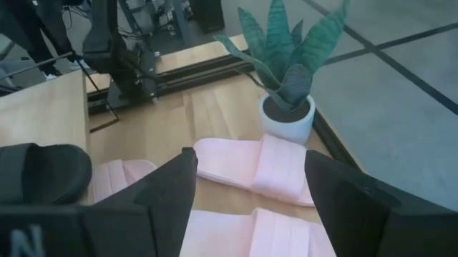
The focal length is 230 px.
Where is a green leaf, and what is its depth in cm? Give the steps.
Location: (253, 33)
Edge pixels: (244, 35), (261, 29)
Size in pixels = sqrt((261 - 244)^2 + (35 - 29)^2) = 18 px
Actual size ≈ 3.0 cm
Depth = focal length * actual size / size in pixels = 230 * 3.0 / 18 = 38.3 cm
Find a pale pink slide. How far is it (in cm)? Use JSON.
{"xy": [117, 173], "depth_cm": 39.1}
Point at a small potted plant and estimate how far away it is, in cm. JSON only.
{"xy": [287, 57], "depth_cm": 34.1}
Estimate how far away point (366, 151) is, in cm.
137.9
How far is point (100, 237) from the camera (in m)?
0.045
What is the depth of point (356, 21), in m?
2.340
